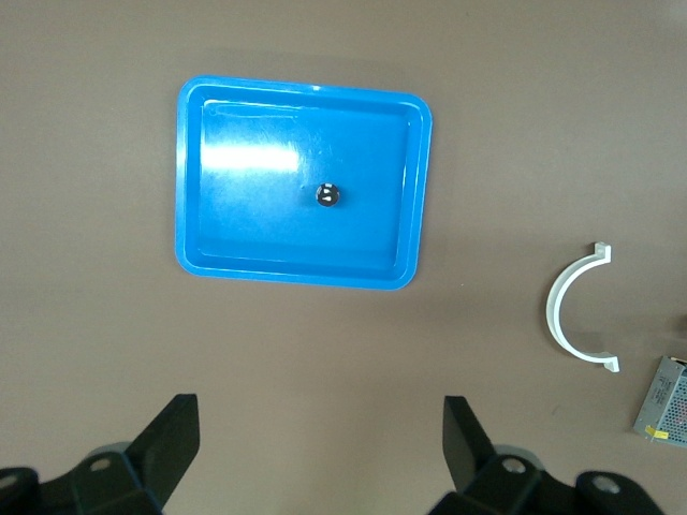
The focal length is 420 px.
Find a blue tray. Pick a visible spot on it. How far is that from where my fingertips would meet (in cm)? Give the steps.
Where the fingertips would meet: pixel (320, 419), depth ≈ 16.4 cm
Blue tray: pixel (302, 177), depth ≈ 58.2 cm
Forward = object depth − fingertip depth = 58.2 − 16.4 = 41.8 cm
Right of the fingertips ≈ -5.2 cm
Down from the fingertips ≈ -18.1 cm
Straight-line distance = √(forward² + right² + down²) = √(41.8² + (-5.2)² + (-18.1)²) = 45.8 cm
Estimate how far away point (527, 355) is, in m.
0.639
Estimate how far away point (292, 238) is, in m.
0.596
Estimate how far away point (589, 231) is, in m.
0.609
